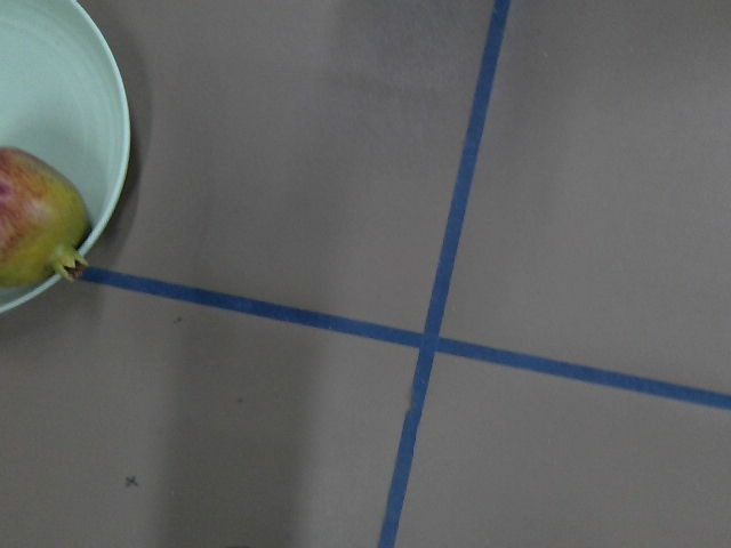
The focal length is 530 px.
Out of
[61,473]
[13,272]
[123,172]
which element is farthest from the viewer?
[61,473]

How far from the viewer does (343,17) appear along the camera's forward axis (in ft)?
1.12

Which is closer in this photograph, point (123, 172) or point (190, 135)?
point (123, 172)

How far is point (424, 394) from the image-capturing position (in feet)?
1.09

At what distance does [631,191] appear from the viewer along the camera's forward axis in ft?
1.11

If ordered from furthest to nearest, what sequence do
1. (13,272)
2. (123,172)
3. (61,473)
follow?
(61,473) > (123,172) > (13,272)

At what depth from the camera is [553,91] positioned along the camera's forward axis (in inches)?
13.36

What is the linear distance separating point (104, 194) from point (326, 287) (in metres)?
0.14

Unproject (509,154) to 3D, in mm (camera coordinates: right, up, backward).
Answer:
(92, 75, -338)

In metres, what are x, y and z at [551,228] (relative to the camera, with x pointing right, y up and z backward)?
(0.117, 0.028, -0.337)

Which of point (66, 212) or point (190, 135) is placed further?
point (190, 135)

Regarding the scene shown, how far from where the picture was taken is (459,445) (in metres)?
0.33

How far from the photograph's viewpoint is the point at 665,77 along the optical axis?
1.115 ft

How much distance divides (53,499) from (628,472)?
1.193 feet

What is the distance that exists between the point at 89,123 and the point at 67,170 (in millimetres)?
32

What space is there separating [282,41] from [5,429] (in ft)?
1.00

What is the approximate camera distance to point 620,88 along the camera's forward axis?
33.9 cm

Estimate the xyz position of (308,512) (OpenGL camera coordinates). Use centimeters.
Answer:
(-3.6, -15.1, -33.2)

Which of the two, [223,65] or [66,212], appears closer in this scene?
[66,212]

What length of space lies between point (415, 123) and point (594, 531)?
28.2 centimetres

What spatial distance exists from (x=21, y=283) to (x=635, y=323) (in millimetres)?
364

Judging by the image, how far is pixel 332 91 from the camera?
13.36 inches

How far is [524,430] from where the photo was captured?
333 millimetres
